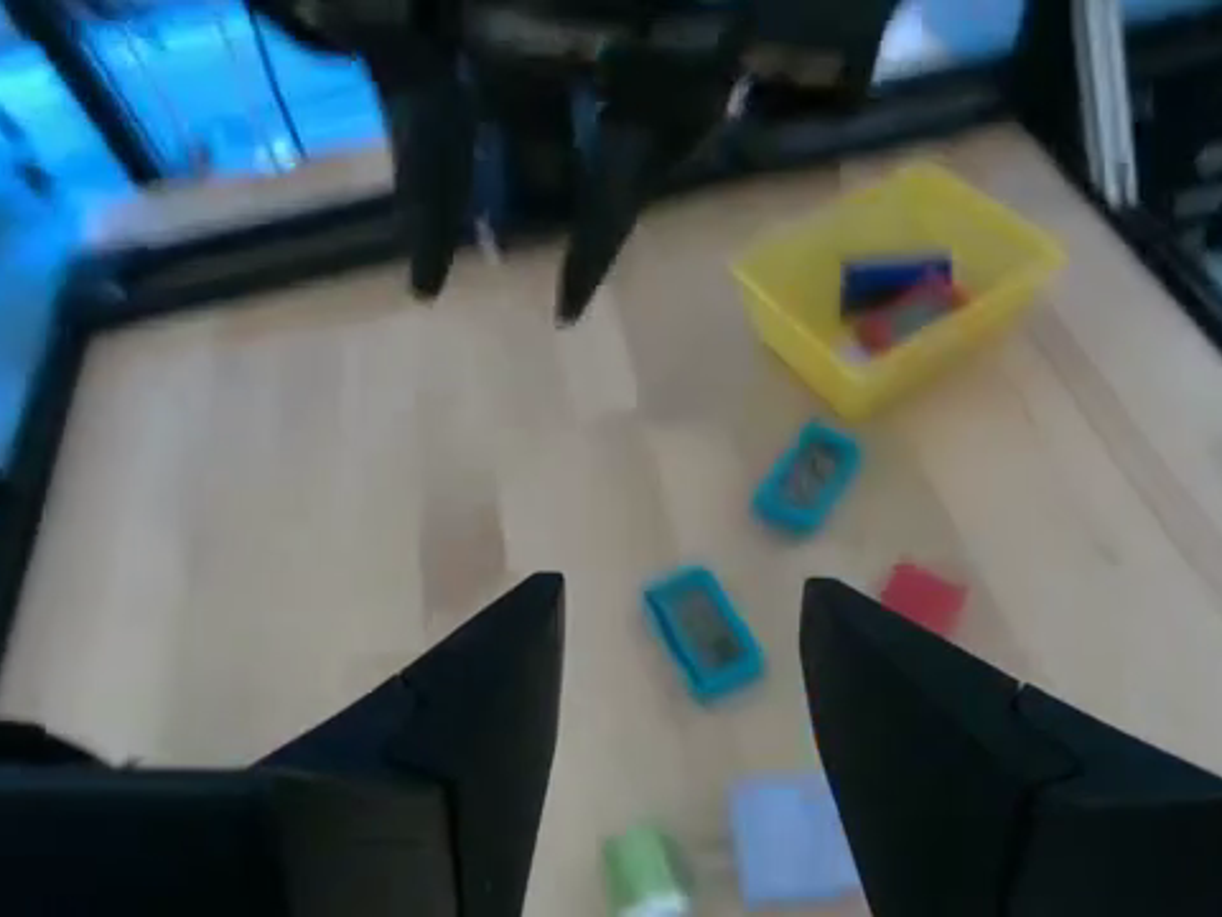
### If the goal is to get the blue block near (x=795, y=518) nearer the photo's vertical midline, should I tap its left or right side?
right

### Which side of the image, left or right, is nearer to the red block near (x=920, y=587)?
right

